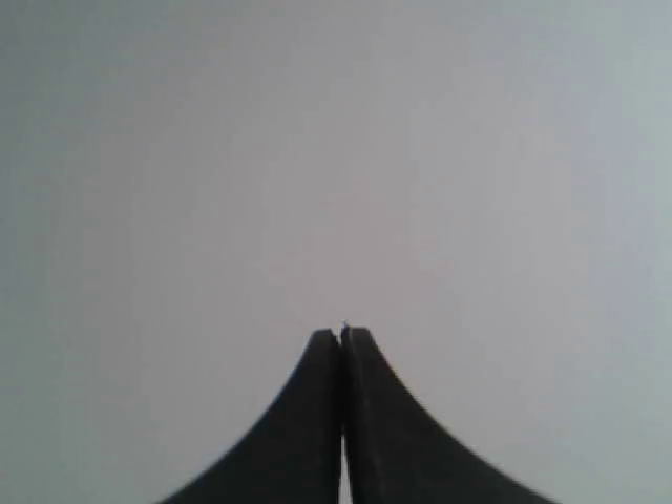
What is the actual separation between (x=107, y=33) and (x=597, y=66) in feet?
1.573

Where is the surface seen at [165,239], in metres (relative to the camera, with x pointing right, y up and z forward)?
(-0.175, -0.012, 0.536)

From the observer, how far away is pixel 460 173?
19.39 inches

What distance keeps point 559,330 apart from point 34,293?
53.6 centimetres

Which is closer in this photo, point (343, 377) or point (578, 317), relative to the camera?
point (343, 377)

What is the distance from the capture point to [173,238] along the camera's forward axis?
53.5 centimetres

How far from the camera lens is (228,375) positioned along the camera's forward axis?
53.1 centimetres

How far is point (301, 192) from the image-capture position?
51.5 centimetres

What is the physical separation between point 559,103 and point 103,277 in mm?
484

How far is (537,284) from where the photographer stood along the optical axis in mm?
486

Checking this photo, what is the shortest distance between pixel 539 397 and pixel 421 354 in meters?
0.114

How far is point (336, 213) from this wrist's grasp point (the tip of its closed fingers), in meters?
0.394

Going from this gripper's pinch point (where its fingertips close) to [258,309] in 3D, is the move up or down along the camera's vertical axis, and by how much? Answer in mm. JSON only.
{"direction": "down", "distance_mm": 50}

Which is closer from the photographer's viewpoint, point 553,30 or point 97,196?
point 553,30

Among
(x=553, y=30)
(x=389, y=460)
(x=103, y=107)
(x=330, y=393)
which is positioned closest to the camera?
(x=389, y=460)

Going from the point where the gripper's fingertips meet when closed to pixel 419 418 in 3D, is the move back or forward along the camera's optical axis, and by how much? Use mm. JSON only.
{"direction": "back", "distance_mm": 38}

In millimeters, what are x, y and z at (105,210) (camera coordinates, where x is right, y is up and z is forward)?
(-239, 19, 544)

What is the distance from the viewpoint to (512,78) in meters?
0.484

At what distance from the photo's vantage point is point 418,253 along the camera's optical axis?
19.71 inches

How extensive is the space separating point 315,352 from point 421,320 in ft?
1.347

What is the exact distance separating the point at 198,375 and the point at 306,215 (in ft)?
0.655

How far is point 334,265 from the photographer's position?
0.513 m

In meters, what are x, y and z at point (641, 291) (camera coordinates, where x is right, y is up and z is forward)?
(0.278, -0.057, 0.473)

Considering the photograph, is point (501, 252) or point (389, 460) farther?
point (501, 252)

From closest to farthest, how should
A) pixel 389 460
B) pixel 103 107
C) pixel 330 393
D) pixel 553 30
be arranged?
pixel 389 460, pixel 330 393, pixel 553 30, pixel 103 107

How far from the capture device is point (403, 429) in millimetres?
76

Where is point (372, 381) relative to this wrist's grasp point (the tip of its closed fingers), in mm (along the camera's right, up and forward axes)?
(5, 5, -28)
